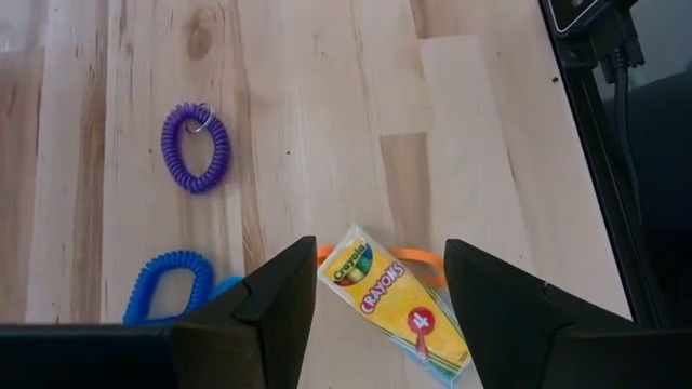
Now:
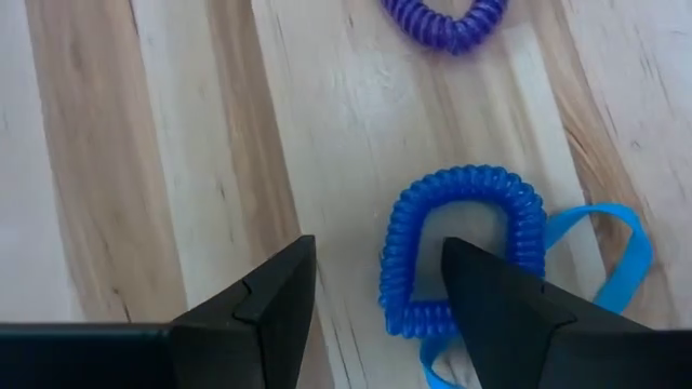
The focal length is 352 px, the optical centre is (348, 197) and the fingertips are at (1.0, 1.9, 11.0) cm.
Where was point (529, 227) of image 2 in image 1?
[197, 285]
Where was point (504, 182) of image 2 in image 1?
[196, 262]
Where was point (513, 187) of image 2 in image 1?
[199, 265]
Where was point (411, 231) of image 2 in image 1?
[147, 282]
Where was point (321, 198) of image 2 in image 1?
[116, 256]
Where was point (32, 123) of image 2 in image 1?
out of view
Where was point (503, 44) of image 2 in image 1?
[224, 190]
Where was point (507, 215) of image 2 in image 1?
[194, 279]
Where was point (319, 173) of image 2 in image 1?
[118, 244]
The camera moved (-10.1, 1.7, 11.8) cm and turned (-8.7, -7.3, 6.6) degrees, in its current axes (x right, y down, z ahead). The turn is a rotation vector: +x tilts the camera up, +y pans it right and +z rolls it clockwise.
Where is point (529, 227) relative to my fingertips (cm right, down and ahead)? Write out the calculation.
Same point in image 1: (197, 285)
Lens distortion: small
Without the rotation = (197, 285) rotated by (8.7, 7.3, -6.6) degrees = (258, 240)
Disparity in x = 258 - 529 = -271 px
Pixels from centre = 258 - 348 = -90 px
Depth = (focal length * move right - pixels from centre * move ahead) / disparity = (352 * (-10.1) - (-90) * 11.8) / (-271) = (-3555.2 - (-1062)) / (-271) = -2493.2 / (-271) = 9.2 cm
Right of the camera = (x - centre x) * depth / focal length = (529 - 348) * 9.2 / 352 = 4.7 cm
Down from the camera = (y - centre y) * depth / focal length = (227 - 197) * 9.2 / 352 = 0.8 cm
From the fingertips = (right, down, depth) - fingertips = (4.7, 0.8, 9.2) - (1.0, 1.9, 11.0) = (3.7, -1.1, -1.8) cm
Between the fingers? maybe
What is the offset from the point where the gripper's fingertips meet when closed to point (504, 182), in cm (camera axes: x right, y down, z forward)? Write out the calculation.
Same point in image 1: (196, 262)
Lens distortion: small
Without the rotation = (196, 262) rotated by (8.7, 7.3, -6.6) degrees = (254, 220)
Disparity in x = 254 - 504 = -250 px
Pixels from centre = 254 - 348 = -94 px
Depth = (focal length * move right - pixels from centre * move ahead) / disparity = (352 * (-10.1) - (-94) * 11.8) / (-250) = (-3555.2 - (-1109.2)) / (-250) = -2446 / (-250) = 9.8 cm
Right of the camera = (x - centre x) * depth / focal length = (504 - 348) * 9.8 / 352 = 4.3 cm
Down from the camera = (y - centre y) * depth / focal length = (182 - 197) * 9.8 / 352 = -0.4 cm
From the fingertips = (right, down, depth) - fingertips = (4.3, -0.4, 9.8) - (1.0, 1.9, 11.0) = (3.3, -2.3, -1.2) cm
Between the fingers? no
